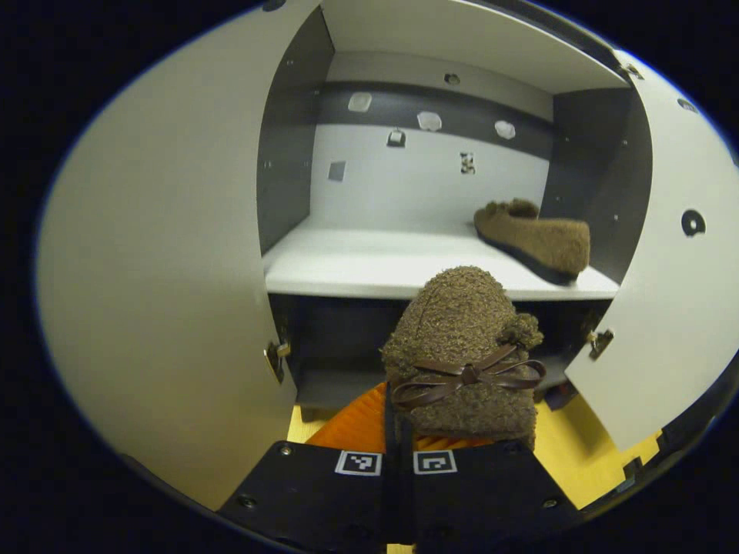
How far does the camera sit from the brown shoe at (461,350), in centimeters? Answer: That's 11.7 centimeters.
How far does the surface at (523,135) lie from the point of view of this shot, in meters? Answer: It's about 0.354 meters away.
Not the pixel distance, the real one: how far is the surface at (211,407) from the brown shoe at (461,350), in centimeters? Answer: roughly 16.4 centimeters
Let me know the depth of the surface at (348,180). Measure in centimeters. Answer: Around 42.8 centimeters.
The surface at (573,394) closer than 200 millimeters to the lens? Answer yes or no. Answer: No
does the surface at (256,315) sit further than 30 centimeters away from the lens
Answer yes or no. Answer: No
